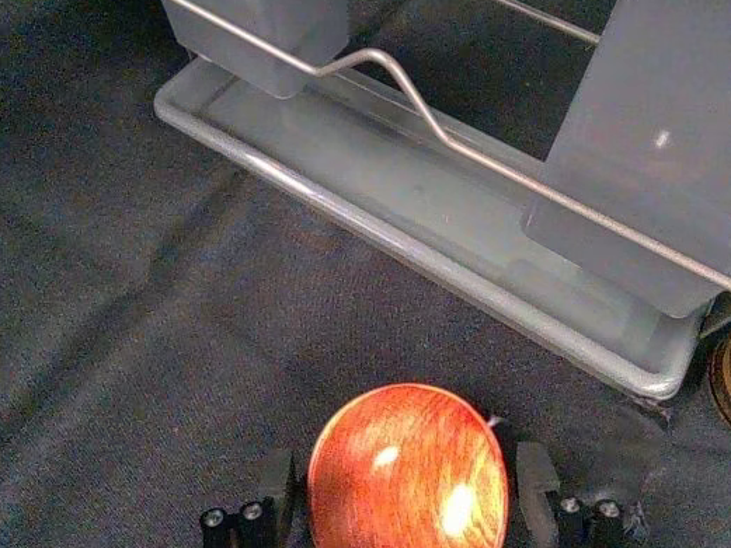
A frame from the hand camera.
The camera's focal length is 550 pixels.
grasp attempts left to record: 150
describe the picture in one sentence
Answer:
A gripper is around a shiny round reddish-orange object with a wood-like grain, over a dark cloth, with a rack and a grey tray behind it.
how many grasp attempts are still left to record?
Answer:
There are 150 grasp attempts left to record.
What depth would a depth sensor at the camera report for the point at (407, 482)?
Answer:
17.6 centimeters
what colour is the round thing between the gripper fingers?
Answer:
reddish orange
Estimate how far from the lens the spot at (351, 505) is.
Answer:
17.4 centimeters
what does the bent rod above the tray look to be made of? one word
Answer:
metal
